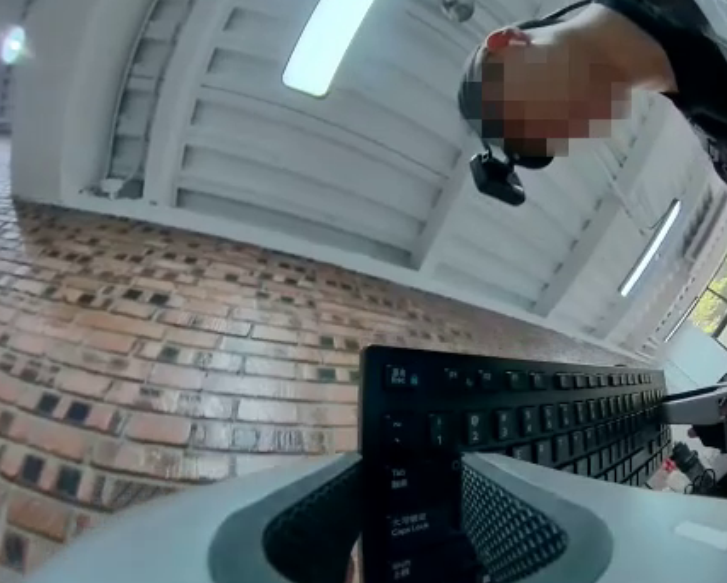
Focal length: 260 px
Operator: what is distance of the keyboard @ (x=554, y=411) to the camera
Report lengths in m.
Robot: 0.101 meters
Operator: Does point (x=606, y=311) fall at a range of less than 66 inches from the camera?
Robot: no
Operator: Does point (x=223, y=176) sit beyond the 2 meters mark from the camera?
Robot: no
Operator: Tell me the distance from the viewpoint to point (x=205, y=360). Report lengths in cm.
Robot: 51.4 centimeters
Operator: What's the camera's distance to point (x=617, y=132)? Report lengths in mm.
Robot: 1446 millimeters
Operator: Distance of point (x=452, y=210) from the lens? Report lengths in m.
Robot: 1.489 meters
